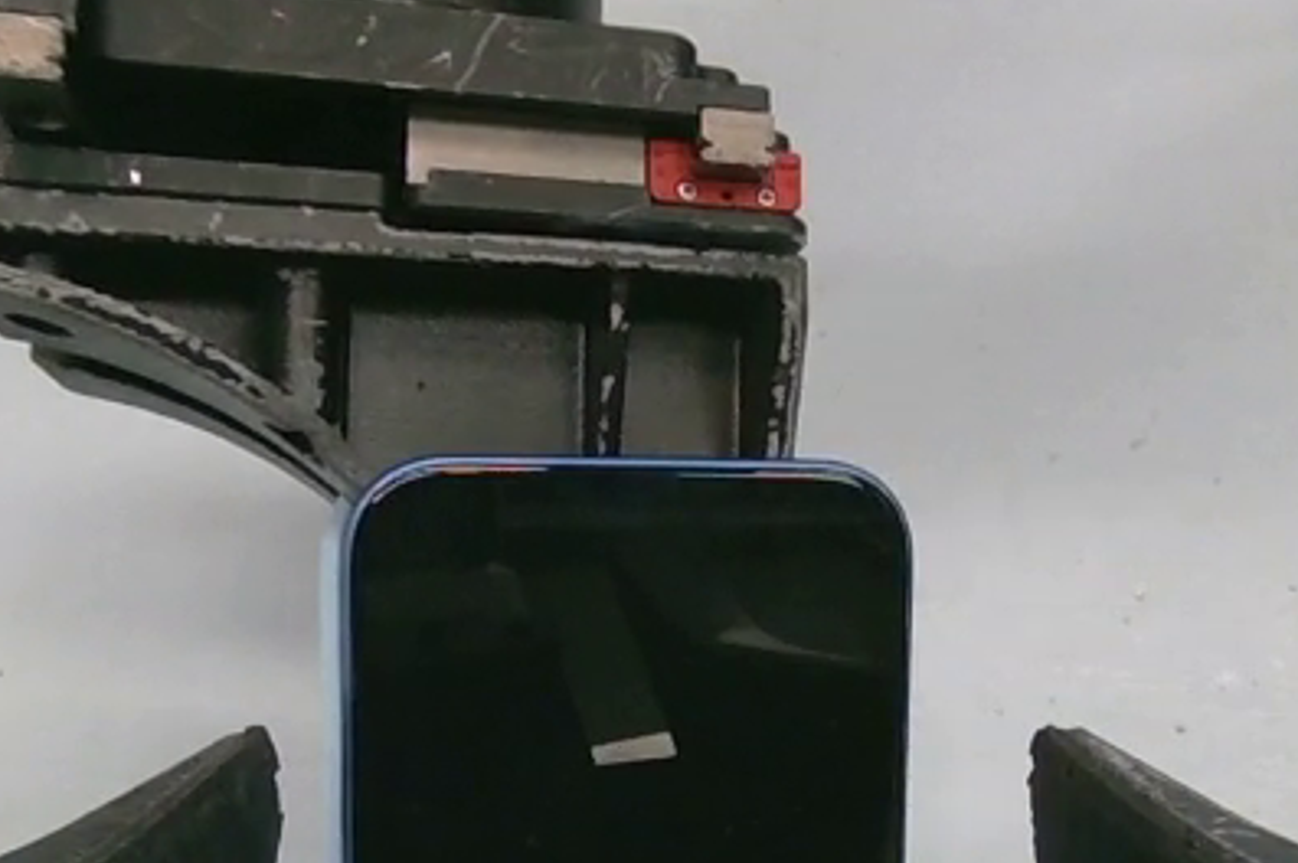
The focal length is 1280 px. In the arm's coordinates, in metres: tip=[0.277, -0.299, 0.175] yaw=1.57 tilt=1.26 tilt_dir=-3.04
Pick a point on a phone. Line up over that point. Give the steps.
Phone: pixel (626, 701)
Where the gripper would land: (658, 754)
Offset right in the image: about -0.003 m
Offset up in the image: about 0.006 m
Image right, in the arm's axes = (cos(yaw), sin(yaw)) = (cos(1.57), sin(1.57)) = (0.001, 1.000)
Image up, in the arm's axes = (-sin(yaw), cos(yaw)) = (-1.000, 0.001)
Move = offset right * image right + offset up * image up = -0.003 * (0.001, 1.000) + 0.006 * (-1.000, 0.001) = (-0.006, -0.003) m
Goal = tip + move = (0.277, -0.299) + (-0.006, -0.003) = (0.271, -0.302) m
Length of the move = sqrt((-0.006)^2 + (-0.003)^2) = 0.007 m
Lined up before the move (within 0.02 m)? 0.007 < 0.02, so yes
